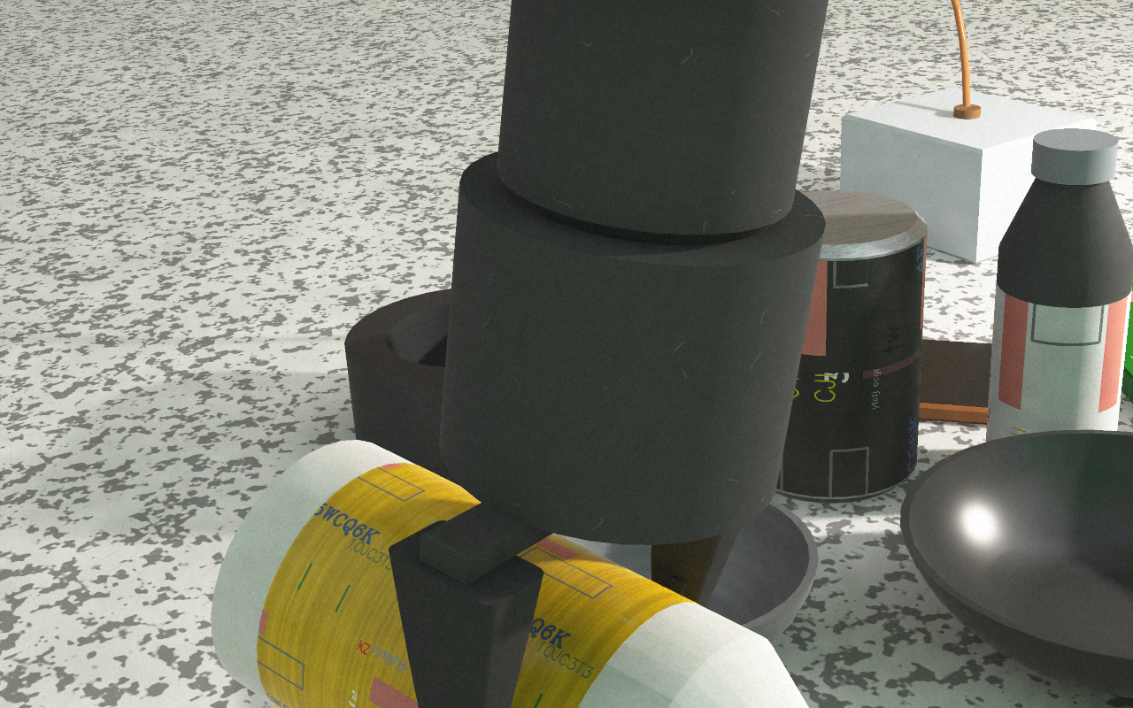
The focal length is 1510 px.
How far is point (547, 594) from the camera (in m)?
0.303
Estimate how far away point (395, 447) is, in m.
0.636
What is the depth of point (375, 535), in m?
0.321
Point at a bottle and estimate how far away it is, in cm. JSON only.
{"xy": [1062, 294], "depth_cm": 55.9}
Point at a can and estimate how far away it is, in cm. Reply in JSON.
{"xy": [859, 354], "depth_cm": 57.5}
